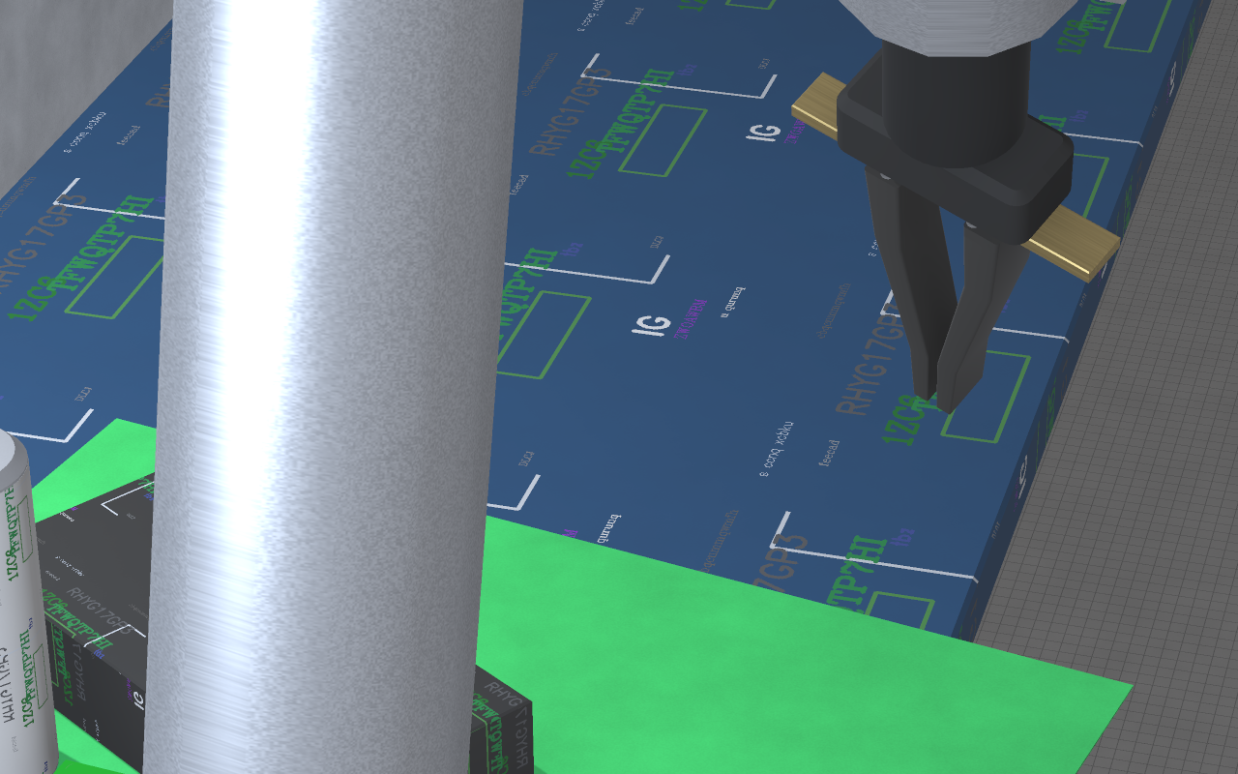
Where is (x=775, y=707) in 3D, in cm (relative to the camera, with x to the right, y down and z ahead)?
(5.7, 11.8, 135.6)

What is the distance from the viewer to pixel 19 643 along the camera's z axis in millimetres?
1277

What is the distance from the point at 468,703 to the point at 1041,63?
39.94 inches

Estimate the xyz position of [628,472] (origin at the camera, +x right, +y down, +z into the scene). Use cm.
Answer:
(0.4, 3.5, 150.2)

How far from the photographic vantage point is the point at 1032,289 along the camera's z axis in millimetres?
1633

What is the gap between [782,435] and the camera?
1526mm

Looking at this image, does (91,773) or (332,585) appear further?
(91,773)

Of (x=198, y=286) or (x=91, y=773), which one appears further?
(x=91, y=773)

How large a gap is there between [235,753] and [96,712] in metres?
0.49

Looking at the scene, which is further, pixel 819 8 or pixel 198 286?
pixel 819 8

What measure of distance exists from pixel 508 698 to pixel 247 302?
49.5cm

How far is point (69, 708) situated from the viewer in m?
1.35

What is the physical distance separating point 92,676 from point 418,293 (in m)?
0.54

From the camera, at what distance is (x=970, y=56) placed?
3.587 feet

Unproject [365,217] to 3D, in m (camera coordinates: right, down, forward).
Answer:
(-0.055, -0.037, 0.805)

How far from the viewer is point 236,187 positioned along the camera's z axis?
80.8cm

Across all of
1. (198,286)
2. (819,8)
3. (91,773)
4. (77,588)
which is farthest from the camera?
(819,8)

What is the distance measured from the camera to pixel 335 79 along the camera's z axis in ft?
2.61

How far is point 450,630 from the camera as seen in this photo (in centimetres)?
85.6

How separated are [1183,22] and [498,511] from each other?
570mm

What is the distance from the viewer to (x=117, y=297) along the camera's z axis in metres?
1.63

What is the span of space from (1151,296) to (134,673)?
2.34 meters

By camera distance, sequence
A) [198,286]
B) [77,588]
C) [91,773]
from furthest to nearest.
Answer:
[77,588]
[91,773]
[198,286]
